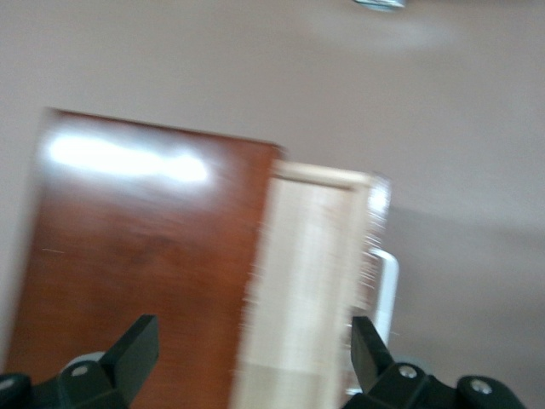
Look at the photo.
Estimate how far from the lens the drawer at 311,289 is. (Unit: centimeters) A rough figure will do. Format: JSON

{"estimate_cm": 41}

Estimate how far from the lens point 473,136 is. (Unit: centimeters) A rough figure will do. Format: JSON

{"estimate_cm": 52}

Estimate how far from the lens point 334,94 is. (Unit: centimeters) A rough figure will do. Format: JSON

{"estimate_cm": 54}

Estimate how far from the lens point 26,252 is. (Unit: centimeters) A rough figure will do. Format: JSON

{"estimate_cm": 35}

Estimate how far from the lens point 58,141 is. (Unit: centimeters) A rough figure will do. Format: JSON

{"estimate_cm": 35}

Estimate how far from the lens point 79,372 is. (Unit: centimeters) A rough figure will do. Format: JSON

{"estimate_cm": 11}

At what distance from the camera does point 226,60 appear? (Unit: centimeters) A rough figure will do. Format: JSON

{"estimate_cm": 56}

